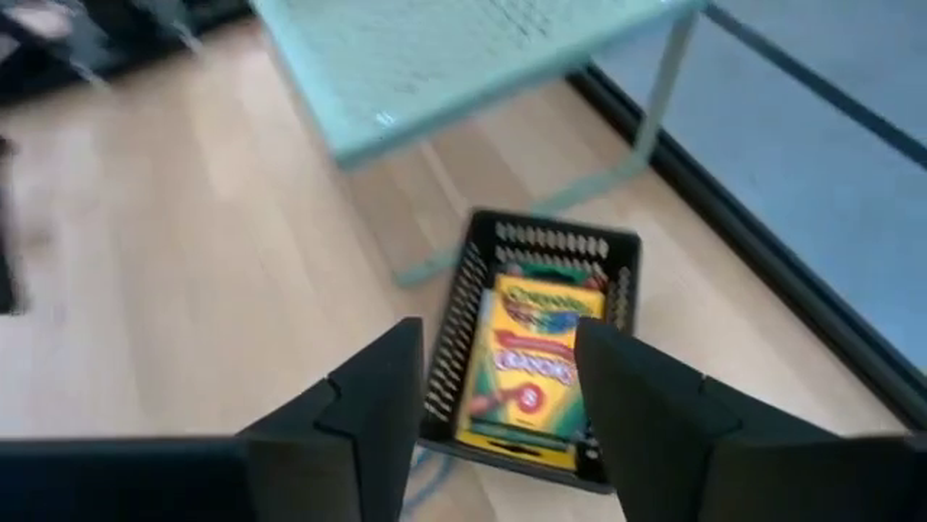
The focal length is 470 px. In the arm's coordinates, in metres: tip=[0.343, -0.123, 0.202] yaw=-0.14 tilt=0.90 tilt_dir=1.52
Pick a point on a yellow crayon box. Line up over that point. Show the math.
Yellow crayon box: at (523, 413)
Spot straight below the gripper: (515, 454)
Offset right in the picture ≈ 0.006 m
Offset up in the picture ≈ 0.024 m
Picture right, in the arm's axes = (cos(yaw), sin(yaw)) = (cos(-0.14), sin(-0.14)) = (0.990, -0.140)
Picture up, in the arm's axes = (-sin(yaw), cos(yaw)) = (0.140, 0.990)
Move = offset right · picture right + offset up · picture up = 0.006 · (0.990, -0.140) + 0.024 · (0.140, 0.990) = (0.009, 0.023) m
Target = tip + move = (0.343, -0.123) + (0.009, 0.023) = (0.352, -0.100) m
Distance to move = √(0.009² + 0.023²) = 0.025 m
Already lined up (within 0.02 m)? 0.025 ≥ 0.02, so no
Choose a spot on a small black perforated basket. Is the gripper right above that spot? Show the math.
Small black perforated basket: at (507, 238)
Spot straight below the gripper: (515, 454)
Offset right in the picture ≈ 0.003 m
Offset up in the picture ≈ 0.140 m
Picture right, in the arm's axes = (cos(yaw), sin(yaw)) = (cos(-0.14), sin(-0.14)) = (0.990, -0.140)
Picture up, in the arm's axes = (-sin(yaw), cos(yaw)) = (0.140, 0.990)
Move = offset right · picture right + offset up · picture up = 0.003 · (0.990, -0.140) + 0.140 · (0.140, 0.990) = (0.023, 0.138) m
Target = tip + move = (0.343, -0.123) + (0.023, 0.138) = (0.366, 0.015) m
Distance to move = √(0.023² + 0.138²) = 0.140 m
Lined up (within 0.02 m)? 0.140 ≥ 0.02, so no
